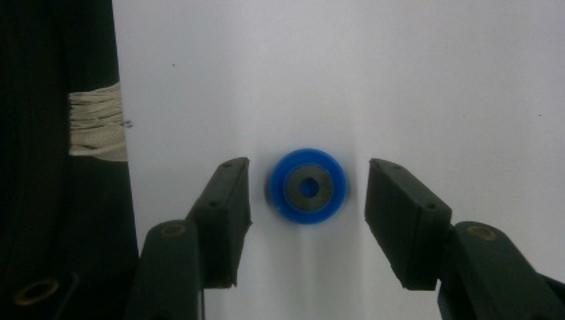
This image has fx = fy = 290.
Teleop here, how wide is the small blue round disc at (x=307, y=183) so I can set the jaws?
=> 1.2 inches or so.
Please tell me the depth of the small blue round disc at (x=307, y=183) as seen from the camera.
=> The depth is 4.6 inches.
